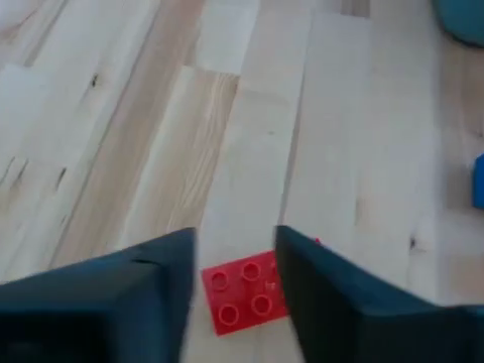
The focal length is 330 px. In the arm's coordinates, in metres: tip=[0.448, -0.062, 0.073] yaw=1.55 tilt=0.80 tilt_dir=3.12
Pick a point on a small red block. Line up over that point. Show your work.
Small red block: at (245, 292)
Spot straight below the gripper: (227, 273)
Offset right in the picture ≈ 0.009 m
Offset up in the picture ≈ -0.010 m
Picture right, in the arm's axes = (cos(yaw), sin(yaw)) = (cos(1.55), sin(1.55)) = (0.021, 1.000)
Picture up, in the arm's axes = (-sin(yaw), cos(yaw)) = (-1.000, 0.021)
Move = offset right * picture right + offset up * picture up = 0.009 * (0.021, 1.000) + (-0.010) * (-1.000, 0.021) = (0.010, 0.009) m
Goal = tip + move = (0.448, -0.062) + (0.010, 0.009) = (0.458, -0.053) m
Distance to move = sqrt(0.010^2 + 0.009^2) = 0.013 m
Lined up before the move (within 0.02 m)? 0.013 < 0.02, so yes
